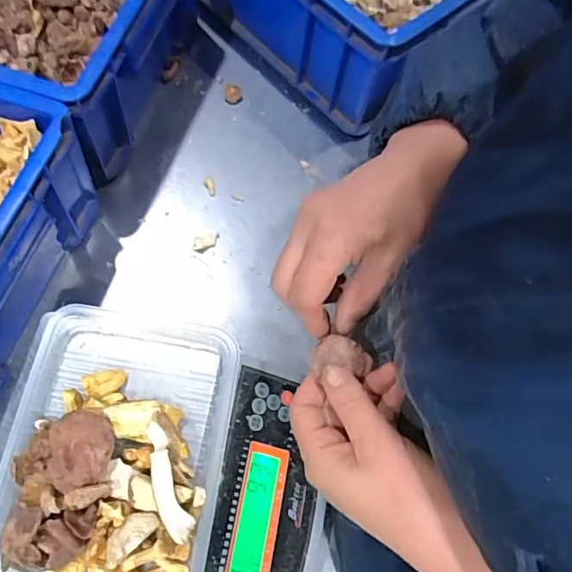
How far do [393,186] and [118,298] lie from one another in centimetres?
27.9

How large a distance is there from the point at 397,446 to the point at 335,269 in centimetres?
9.8

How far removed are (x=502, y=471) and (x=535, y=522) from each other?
18 millimetres

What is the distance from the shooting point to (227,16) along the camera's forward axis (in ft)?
2.012

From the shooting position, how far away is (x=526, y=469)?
0.174m

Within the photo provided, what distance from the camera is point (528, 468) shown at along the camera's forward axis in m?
0.173

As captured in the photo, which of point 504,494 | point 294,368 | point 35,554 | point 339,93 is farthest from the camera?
point 339,93

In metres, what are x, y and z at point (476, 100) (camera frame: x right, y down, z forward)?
(0.103, -0.102, 0.293)

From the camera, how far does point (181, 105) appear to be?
1.839 ft

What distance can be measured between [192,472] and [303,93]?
428 millimetres

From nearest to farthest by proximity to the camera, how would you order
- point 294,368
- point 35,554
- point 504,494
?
1. point 504,494
2. point 35,554
3. point 294,368

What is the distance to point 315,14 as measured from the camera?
0.482m

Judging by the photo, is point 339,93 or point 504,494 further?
point 339,93

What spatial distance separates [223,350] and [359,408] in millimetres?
116

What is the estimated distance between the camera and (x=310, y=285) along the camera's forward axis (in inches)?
10.93

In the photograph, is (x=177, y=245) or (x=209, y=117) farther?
(x=209, y=117)

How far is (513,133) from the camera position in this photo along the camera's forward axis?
0.218m

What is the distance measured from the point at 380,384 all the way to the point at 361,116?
0.336 metres

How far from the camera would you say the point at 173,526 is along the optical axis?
0.918 feet

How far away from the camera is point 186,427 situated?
0.327 m

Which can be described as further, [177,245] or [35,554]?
[177,245]

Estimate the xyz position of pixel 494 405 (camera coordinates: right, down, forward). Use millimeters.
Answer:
(74, 44, 187)

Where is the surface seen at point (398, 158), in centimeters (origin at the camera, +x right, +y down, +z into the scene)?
(6.3, -7.3, 30.2)
